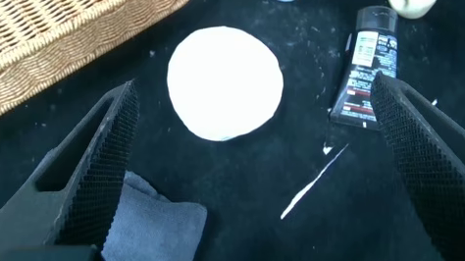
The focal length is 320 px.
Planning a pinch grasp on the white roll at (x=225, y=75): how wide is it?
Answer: ~4.1 in
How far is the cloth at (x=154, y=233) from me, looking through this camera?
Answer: ~8.8 in
